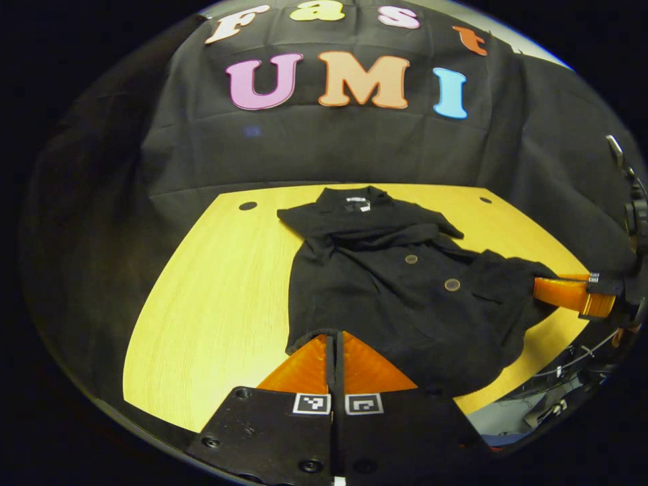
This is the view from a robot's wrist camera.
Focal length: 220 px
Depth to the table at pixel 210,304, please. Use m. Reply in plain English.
The depth of the table at pixel 210,304 is 0.26 meters.
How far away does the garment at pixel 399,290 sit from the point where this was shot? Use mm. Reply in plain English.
Seen from the camera, the garment at pixel 399,290 lies at a depth of 261 millimeters.
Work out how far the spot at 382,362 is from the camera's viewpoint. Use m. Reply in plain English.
The z-distance from the camera to the spot at 382,362 is 0.10 meters.
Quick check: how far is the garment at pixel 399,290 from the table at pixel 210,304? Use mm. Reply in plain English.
distance from the garment at pixel 399,290 to the table at pixel 210,304 is roughly 263 millimeters
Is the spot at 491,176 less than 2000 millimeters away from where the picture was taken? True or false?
true
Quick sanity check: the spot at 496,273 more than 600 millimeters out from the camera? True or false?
false
